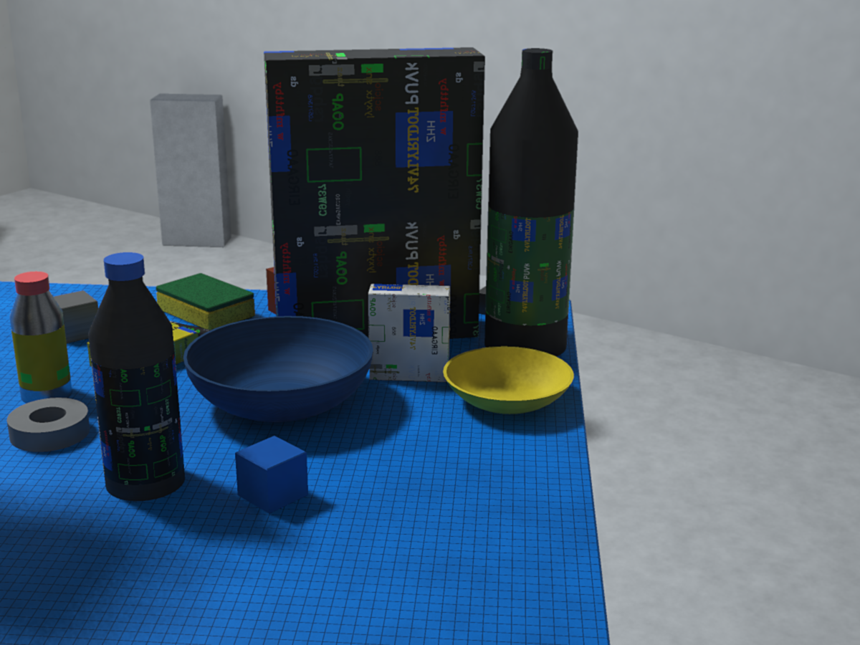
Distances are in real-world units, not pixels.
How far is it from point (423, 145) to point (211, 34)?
127.78 inches

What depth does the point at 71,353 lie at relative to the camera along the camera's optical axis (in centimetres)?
120.1

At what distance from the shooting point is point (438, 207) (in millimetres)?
1185

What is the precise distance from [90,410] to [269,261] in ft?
10.13

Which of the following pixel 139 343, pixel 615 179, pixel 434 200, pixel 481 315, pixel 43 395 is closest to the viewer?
pixel 139 343

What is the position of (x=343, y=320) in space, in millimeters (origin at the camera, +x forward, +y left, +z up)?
(1214, 92, 2)

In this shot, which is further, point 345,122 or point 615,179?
point 615,179

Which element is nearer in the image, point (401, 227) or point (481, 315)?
point (401, 227)

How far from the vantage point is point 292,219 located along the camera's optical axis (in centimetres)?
116.3

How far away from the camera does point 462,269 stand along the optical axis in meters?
1.22

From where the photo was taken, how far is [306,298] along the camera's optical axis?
119.7cm

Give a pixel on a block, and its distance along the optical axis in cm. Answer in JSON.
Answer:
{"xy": [77, 314], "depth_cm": 122.2}

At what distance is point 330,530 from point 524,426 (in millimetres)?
242

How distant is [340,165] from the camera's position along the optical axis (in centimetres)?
115.1

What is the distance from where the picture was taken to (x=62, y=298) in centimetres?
123.6

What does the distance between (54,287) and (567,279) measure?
629 mm

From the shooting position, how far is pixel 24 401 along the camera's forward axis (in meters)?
1.09

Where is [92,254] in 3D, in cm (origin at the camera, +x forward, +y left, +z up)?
(420.3, 124.0, 24.8)
